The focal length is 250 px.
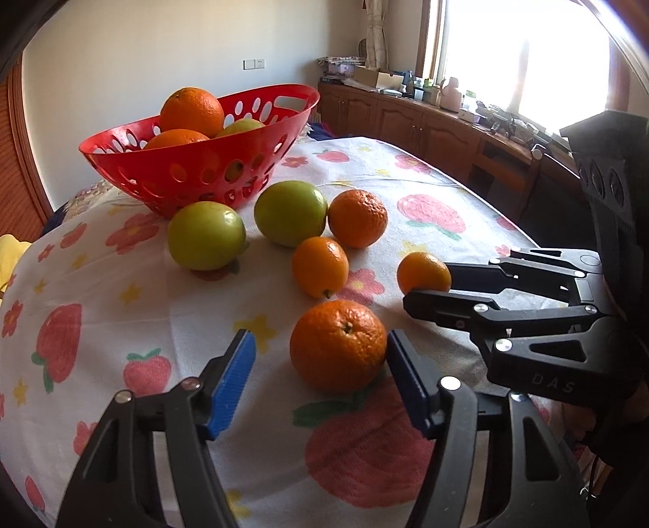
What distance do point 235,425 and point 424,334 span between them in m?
0.122

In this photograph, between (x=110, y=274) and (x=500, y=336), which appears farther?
(x=110, y=274)

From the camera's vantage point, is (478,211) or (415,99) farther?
(415,99)

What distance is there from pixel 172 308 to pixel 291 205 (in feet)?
0.353

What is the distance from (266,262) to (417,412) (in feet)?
0.470

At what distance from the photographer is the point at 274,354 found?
131 millimetres

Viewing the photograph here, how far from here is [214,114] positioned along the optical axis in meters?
0.226

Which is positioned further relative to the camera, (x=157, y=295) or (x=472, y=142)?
(x=472, y=142)

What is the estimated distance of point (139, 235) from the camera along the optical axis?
196 mm

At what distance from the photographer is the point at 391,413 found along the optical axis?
11.0cm

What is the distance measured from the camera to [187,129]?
210mm

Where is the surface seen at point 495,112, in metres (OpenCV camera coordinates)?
(0.973, -0.878, 0.927)

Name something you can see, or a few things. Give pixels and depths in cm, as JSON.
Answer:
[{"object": "red basket", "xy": [260, 150], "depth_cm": 16.2}, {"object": "large orange", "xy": [338, 345], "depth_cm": 9.7}, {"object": "smaller orange", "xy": [321, 266], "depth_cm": 14.2}]

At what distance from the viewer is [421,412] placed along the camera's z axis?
6.7 centimetres

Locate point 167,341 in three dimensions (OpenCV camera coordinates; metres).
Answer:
(-0.095, 0.044, 0.128)

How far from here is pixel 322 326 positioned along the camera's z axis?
0.335ft

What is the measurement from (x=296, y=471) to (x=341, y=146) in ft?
1.348

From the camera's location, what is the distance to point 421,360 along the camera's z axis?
0.287 ft
